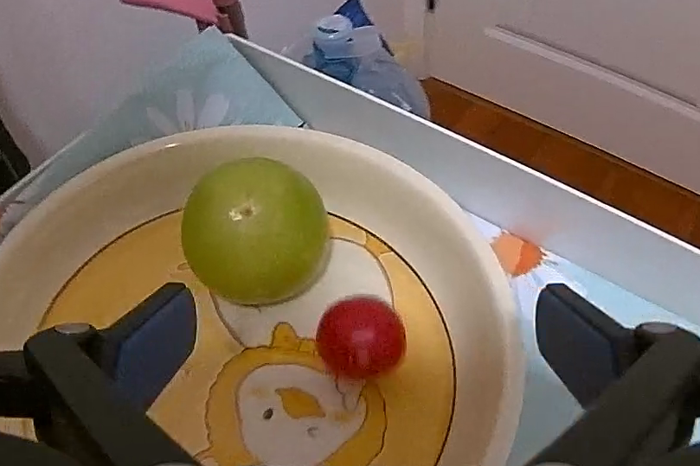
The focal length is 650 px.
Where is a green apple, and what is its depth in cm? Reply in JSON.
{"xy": [253, 231], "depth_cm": 21.1}
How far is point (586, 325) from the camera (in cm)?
11.5
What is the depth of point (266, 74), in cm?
30.6
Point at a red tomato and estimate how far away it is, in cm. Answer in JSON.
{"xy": [359, 336], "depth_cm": 20.3}
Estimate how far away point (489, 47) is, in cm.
135.3
